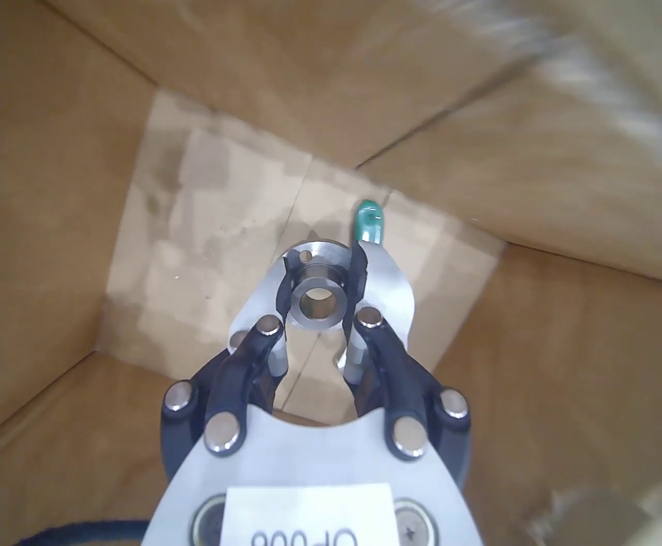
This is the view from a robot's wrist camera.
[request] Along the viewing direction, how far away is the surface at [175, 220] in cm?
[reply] 18.7 centimeters
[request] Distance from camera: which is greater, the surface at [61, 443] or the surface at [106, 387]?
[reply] The surface at [106, 387]
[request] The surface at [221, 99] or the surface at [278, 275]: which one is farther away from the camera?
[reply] The surface at [221, 99]
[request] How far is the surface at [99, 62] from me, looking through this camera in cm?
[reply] 12.0 centimeters
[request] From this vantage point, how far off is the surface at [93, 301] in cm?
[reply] 18.5 centimeters
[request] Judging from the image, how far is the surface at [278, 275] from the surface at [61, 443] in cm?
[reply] 18.0 centimeters
